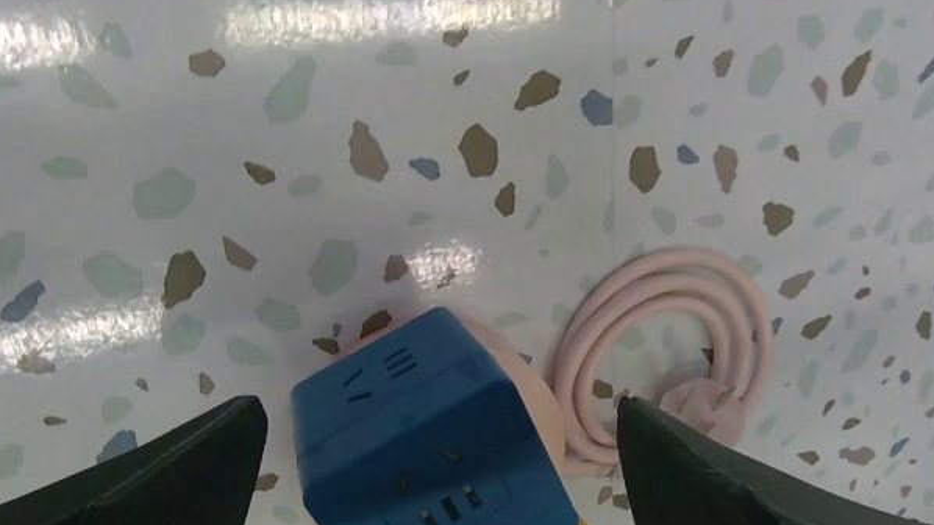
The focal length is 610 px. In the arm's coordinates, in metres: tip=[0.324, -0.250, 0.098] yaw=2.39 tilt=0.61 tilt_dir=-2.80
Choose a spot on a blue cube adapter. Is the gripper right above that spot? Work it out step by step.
Blue cube adapter: pixel (433, 485)
Spot straight below the gripper: (434, 402)
Error right in the image: about -0.003 m
Error up in the image: about -0.019 m
Image right, in the arm's axes = (cos(yaw), sin(yaw)) = (cos(2.39), sin(2.39)) = (-0.731, 0.683)
Image up, in the arm's axes = (-sin(yaw), cos(yaw)) = (-0.683, -0.731)
Move = error right * image right + error up * image up = -0.003 * (-0.731, 0.683) + (-0.019) * (-0.683, -0.731) = (0.015, 0.012) m
Target = tip + move = (0.324, -0.250) + (0.015, 0.012) = (0.339, -0.238) m
Distance to move = sqrt(0.015^2 + 0.012^2) = 0.019 m
Lined up (within 0.02 m)? 0.019 < 0.02, so yes
